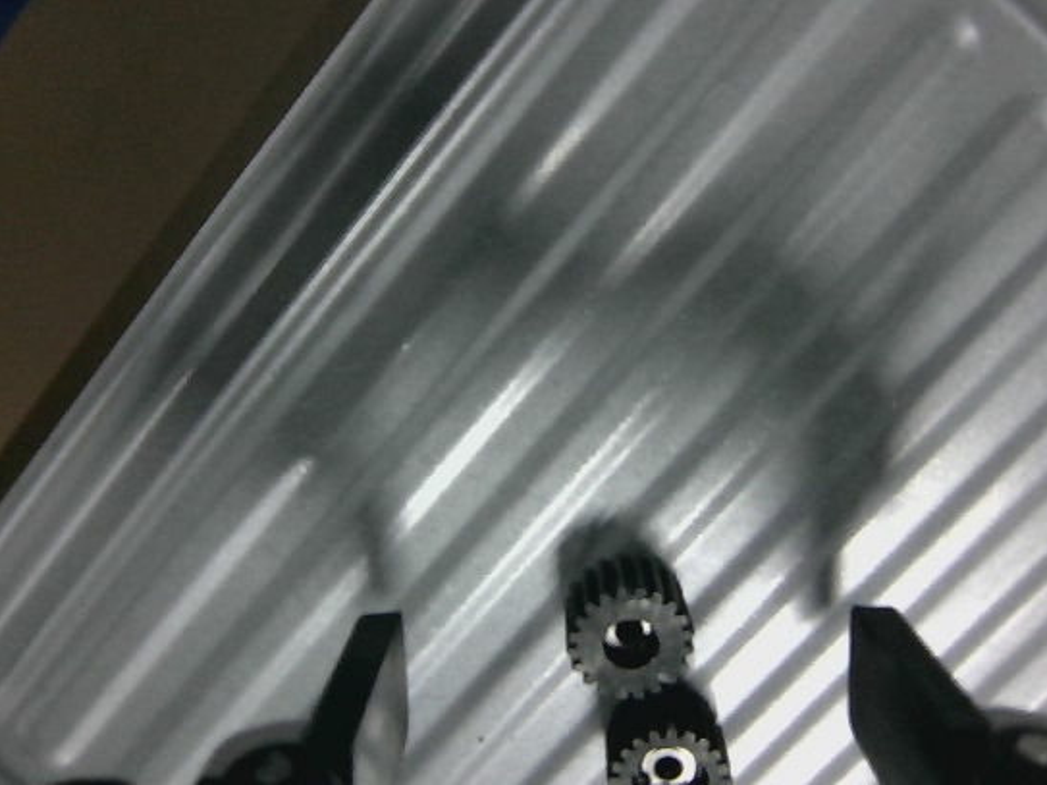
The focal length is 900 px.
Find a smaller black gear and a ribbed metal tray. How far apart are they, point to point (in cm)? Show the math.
Smaller black gear: at (627, 620), depth ≈ 15.5 cm
Ribbed metal tray: at (710, 215), depth ≈ 14.8 cm
Offset in the image plane ≈ 7.0 cm
Depth offset = 15.5 - 14.8 = 0.7 cm
Straight-line distance = √(offset in the image plane² + depth offset²) = √(7.0² + 0.7²) = 7.0 cm
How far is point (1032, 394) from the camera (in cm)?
15.2
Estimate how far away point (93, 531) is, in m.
0.162
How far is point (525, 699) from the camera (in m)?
0.167
